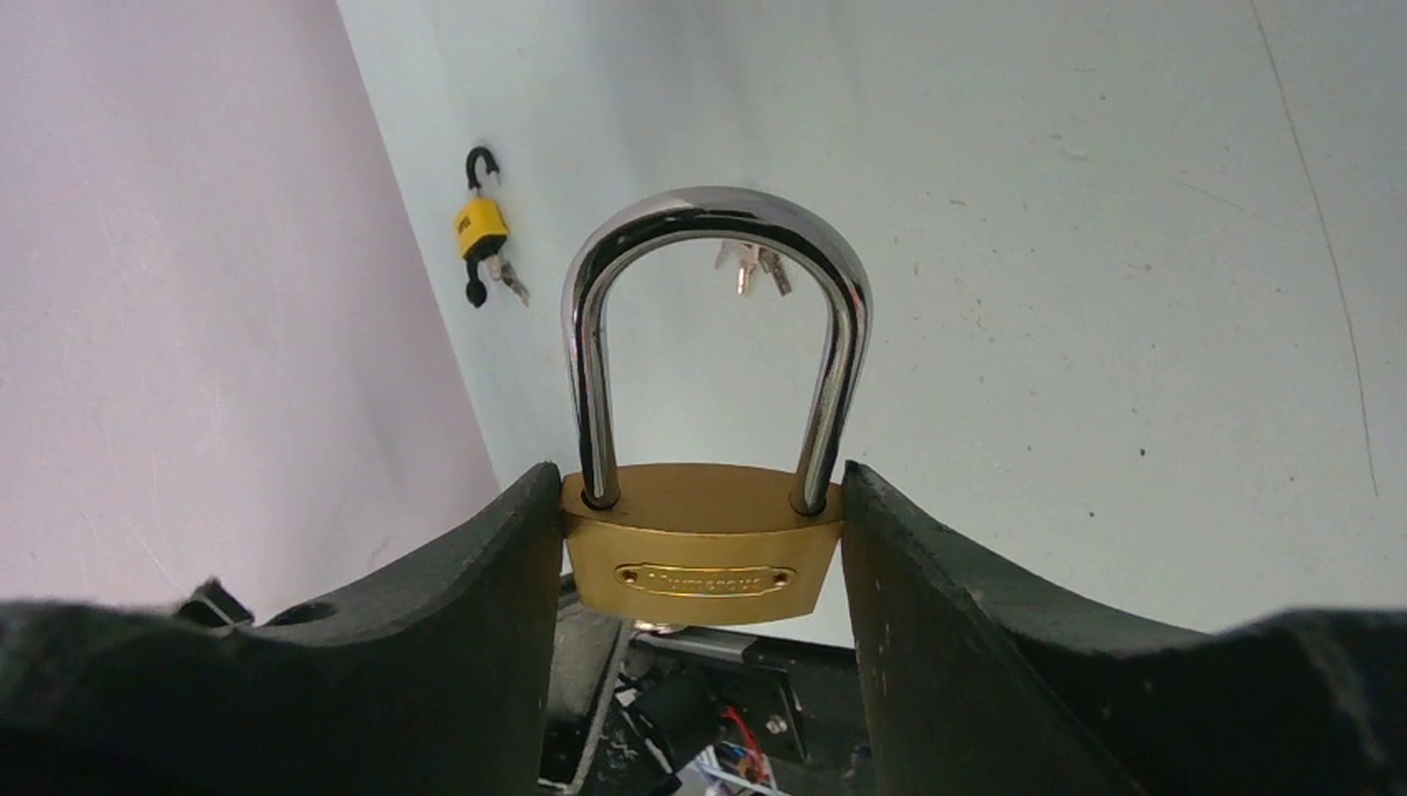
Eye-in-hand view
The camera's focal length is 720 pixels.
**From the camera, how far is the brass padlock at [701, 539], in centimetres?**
Relative to the camera, the brass padlock at [701, 539] sits at a depth of 14.0 centimetres.

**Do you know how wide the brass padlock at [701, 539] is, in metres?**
Measured across, the brass padlock at [701, 539] comes to 0.050 metres.

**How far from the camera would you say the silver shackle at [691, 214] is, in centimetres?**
In camera coordinates, the silver shackle at [691, 214] has a depth of 11.1 centimetres.

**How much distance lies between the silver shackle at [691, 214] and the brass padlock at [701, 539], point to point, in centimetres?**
Measured point to point, the silver shackle at [691, 214] and the brass padlock at [701, 539] are 6.3 centimetres apart.

